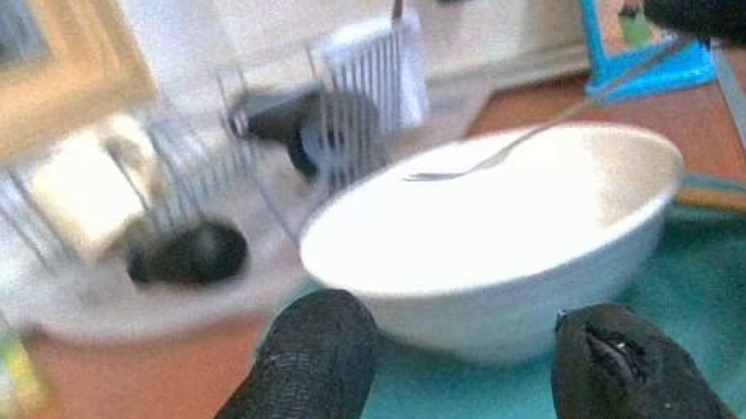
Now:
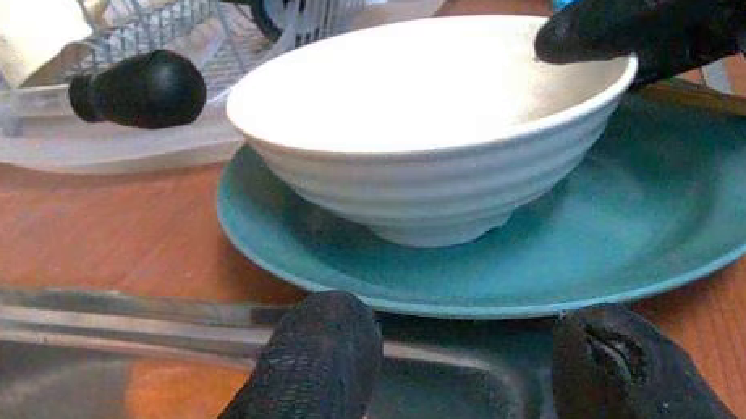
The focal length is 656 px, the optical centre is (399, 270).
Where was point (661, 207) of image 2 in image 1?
[709, 330]
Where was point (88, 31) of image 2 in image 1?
[141, 204]
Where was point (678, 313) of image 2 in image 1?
out of view
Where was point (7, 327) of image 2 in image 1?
out of view
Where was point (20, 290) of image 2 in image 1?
out of view
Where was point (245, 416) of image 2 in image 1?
on the gripper
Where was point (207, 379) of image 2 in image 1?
out of view
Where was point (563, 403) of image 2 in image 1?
on the gripper
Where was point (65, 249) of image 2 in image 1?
out of view
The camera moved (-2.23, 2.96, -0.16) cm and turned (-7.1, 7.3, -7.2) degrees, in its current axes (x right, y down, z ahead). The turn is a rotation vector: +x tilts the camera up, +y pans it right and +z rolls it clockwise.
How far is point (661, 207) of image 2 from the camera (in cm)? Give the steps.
Match in image 1: (709, 330)
Lens distortion: small
Without the rotation = (709, 330) rotated by (7.1, -7.3, 7.2) degrees = (606, 279)
Shift in y = 279 - 207 = 72 px
Pixels from centre = 279 - 270 = 9 px
Depth = (focal length × move down - pixels from centre × move ahead) / shift = (656 × 2.96 - 9 × (-0.16)) / 72 = (1941.76 - (-1.44)) / 72 = 1943.2 / 72 = 27.0 cm
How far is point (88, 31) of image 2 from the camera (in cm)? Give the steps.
Match in image 1: (141, 204)
Lens distortion: small
Without the rotation = (141, 204) rotated by (7.1, -7.3, 7.2) degrees = (48, 73)
Shift in y = 73 - 31 = 42 px
Pixels from centre = 73 - 270 = -197 px
Depth = (focal length × move down - pixels from centre × move ahead) / shift = (656 × 2.96 - (-197) × (-0.16)) / 42 = (1941.76 - 31.52) / 42 = 1910.24 / 42 = 45.5 cm
